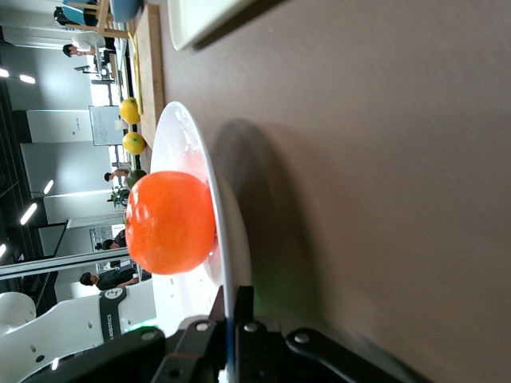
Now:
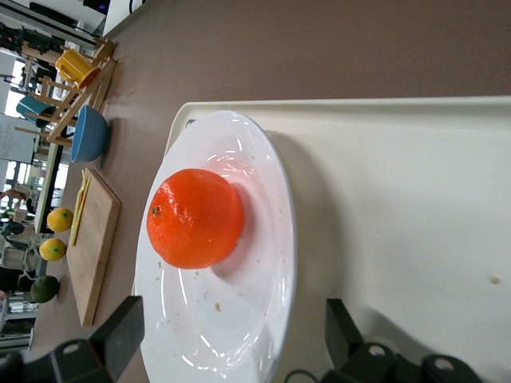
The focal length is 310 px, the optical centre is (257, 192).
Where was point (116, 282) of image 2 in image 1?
[170, 76]
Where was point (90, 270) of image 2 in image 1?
[152, 100]
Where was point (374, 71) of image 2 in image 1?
out of view
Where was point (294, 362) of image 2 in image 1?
out of view
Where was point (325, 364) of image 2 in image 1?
out of view
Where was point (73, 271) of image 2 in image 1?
[147, 134]
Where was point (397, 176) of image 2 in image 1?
out of view
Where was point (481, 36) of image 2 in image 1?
out of view
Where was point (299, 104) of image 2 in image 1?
out of view
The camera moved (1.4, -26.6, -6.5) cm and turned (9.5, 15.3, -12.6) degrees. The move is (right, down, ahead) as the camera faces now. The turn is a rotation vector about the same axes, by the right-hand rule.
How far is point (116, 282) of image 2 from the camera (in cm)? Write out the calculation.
Same point in image 1: (170, 76)
Lens distortion: small
With the camera's turn undone = (170, 76) rotated by (-9.5, -15.3, 12.6) degrees = (104, 97)
Parallax in y = 97 − 282 = -185 px
Pixels from centre = 97 − 192 = -95 px
Depth = (focal length × move down − pixels from centre × move ahead) / parallax = (310 × (-26.6) − (-95) × (-6.5)) / (-185) = (-8246 − 617.5) / (-185) = -8863.5 / (-185) = 47.9 cm
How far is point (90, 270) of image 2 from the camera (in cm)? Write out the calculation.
Same point in image 1: (152, 100)
Lens distortion: small
With the camera's turn undone = (152, 100) rotated by (-9.5, -15.3, 12.6) degrees = (76, 114)
Parallax in y = 114 − 270 = -156 px
Pixels from centre = 114 − 192 = -78 px
Depth = (focal length × move down − pixels from centre × move ahead) / parallax = (310 × (-26.6) − (-78) × (-6.5)) / (-156) = (-8246 − 507) / (-156) = -8753 / (-156) = 56.1 cm
